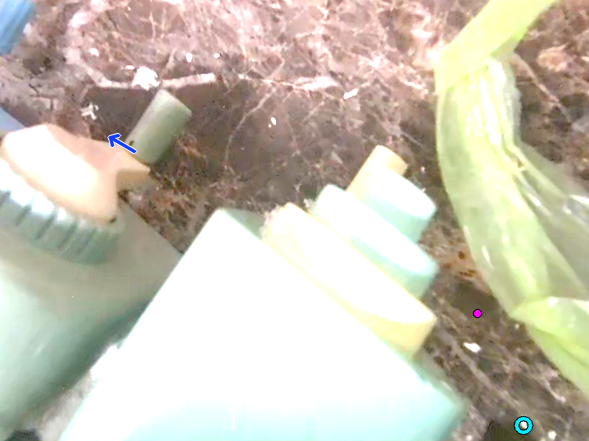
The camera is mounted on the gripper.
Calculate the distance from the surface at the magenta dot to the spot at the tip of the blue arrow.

It's about 12.9 cm.

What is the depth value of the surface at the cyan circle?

That's 15.5 cm.

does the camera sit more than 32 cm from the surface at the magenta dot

no

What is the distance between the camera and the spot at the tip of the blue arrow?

Looks like 16.4 cm.

